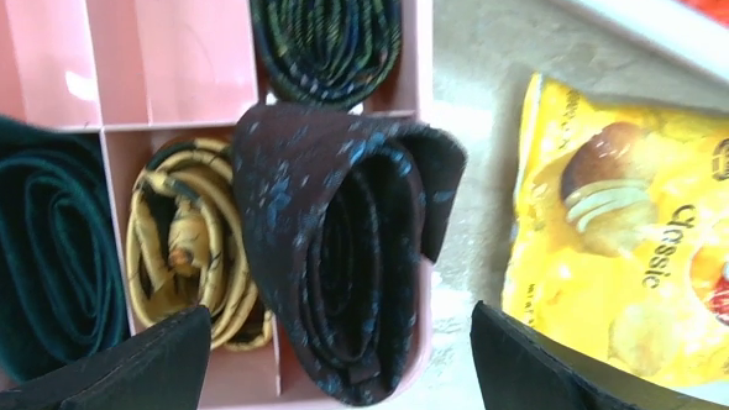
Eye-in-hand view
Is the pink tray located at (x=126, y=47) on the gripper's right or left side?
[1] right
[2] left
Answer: [2] left
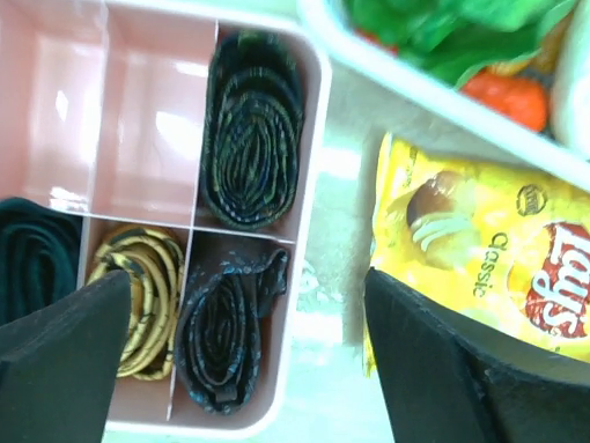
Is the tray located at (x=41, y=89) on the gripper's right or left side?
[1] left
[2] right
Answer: [1] left
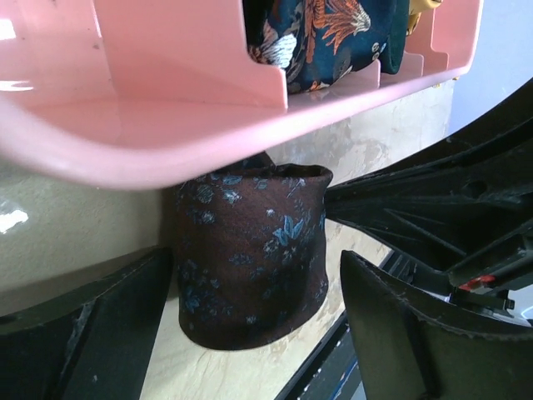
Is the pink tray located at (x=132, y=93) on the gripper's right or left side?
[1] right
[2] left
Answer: [2] left
